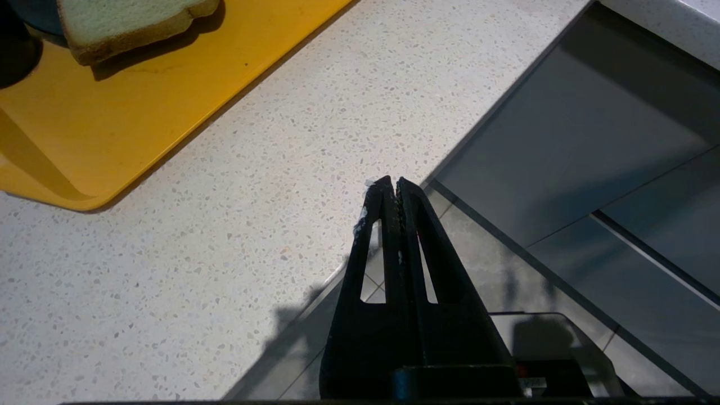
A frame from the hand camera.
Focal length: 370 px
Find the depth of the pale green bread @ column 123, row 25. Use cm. 29.7 cm
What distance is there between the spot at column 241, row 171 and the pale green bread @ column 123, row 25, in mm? 157 mm
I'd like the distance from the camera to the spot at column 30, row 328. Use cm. 25.7 cm
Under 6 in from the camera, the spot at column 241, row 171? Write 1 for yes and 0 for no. 0
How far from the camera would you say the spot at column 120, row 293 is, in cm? 26.3 cm
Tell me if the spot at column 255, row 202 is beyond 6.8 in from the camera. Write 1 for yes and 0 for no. 1
